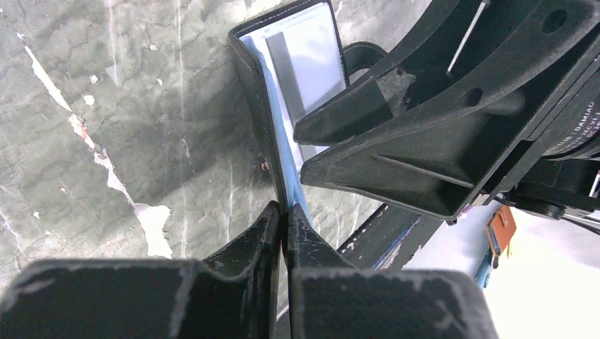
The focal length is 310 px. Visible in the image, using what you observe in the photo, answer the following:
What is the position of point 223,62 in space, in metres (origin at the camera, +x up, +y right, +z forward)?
(0.057, -0.041, 0.165)

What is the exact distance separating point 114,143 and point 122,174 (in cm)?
1.5

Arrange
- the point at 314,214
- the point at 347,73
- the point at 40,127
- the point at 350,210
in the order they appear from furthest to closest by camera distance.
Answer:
the point at 350,210
the point at 314,214
the point at 347,73
the point at 40,127

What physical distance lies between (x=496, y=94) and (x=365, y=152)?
5.4cm

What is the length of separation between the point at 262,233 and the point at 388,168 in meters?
0.07

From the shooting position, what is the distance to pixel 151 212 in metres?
0.16

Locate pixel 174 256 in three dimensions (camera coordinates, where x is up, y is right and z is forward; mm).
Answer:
(-49, -71, 173)

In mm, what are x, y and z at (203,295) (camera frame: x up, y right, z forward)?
(-15, -12, 37)

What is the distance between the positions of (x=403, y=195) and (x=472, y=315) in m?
0.13

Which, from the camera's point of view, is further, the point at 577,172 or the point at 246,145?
the point at 577,172

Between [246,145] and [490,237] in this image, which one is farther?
[490,237]

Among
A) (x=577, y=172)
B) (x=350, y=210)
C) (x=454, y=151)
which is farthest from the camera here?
(x=577, y=172)

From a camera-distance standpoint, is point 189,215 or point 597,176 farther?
point 597,176

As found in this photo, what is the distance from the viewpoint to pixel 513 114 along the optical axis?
12.1 cm

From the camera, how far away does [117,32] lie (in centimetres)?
12.9

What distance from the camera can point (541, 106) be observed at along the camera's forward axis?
11.2 centimetres

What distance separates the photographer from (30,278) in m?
0.03

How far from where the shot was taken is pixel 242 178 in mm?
192

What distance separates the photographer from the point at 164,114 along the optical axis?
5.91 inches

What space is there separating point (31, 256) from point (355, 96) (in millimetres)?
167

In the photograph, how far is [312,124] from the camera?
17.3cm

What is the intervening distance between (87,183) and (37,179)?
17mm

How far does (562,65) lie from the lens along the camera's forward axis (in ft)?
0.34
